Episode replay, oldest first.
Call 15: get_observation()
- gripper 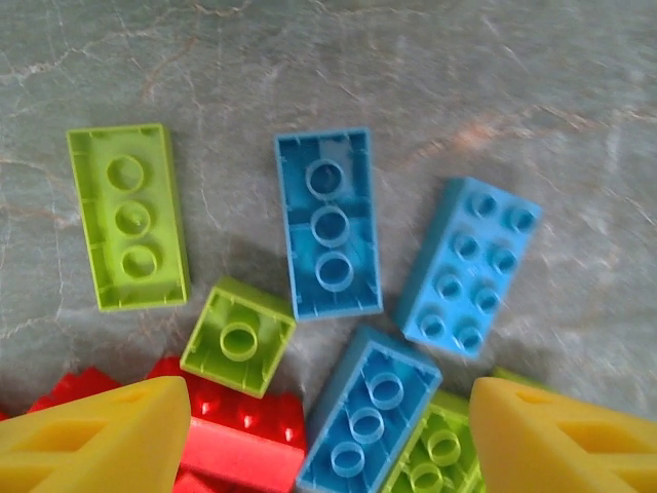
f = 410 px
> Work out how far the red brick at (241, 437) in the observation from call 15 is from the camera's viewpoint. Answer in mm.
141 mm
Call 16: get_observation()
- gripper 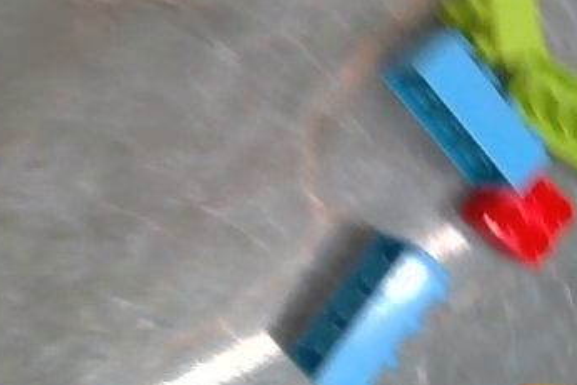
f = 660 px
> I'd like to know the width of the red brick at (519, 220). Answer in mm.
34 mm
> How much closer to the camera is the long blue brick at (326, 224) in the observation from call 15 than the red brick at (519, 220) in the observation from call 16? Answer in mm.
122 mm
